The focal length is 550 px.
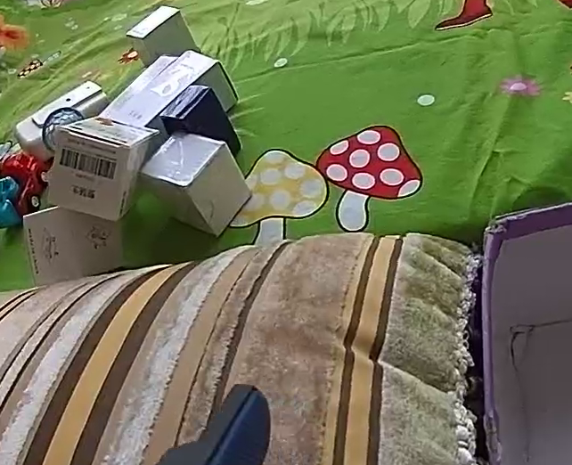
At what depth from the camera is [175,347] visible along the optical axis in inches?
6.81

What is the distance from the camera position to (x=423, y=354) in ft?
0.582

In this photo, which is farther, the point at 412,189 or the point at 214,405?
the point at 412,189

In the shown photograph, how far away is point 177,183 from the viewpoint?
27.3cm

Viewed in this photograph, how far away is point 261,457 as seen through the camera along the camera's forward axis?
0.360 feet

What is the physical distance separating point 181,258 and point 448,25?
231 millimetres

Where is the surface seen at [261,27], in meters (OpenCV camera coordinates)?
(-0.026, -0.166, 0.428)

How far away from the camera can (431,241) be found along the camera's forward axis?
0.238 m

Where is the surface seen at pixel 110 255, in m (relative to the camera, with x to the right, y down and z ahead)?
(-0.099, 0.012, 0.296)

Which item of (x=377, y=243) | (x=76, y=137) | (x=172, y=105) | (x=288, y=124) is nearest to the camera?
(x=377, y=243)

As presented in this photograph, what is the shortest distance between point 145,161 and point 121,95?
0.106m

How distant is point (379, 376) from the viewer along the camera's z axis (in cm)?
16.4

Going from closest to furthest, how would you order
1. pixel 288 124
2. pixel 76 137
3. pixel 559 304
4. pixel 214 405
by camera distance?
pixel 214 405 → pixel 76 137 → pixel 559 304 → pixel 288 124

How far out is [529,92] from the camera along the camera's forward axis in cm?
27.6

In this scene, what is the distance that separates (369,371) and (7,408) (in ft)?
0.411

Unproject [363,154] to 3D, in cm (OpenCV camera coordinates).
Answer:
(4.2, -4.2, 29.4)

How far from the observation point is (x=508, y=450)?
0.189m

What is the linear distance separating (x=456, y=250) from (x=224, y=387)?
13.3 cm

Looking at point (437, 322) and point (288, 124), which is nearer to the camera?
point (437, 322)

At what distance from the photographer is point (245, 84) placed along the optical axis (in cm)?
38.2

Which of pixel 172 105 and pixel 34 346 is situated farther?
pixel 172 105

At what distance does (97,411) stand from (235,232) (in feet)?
0.496

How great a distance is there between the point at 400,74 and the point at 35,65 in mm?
483
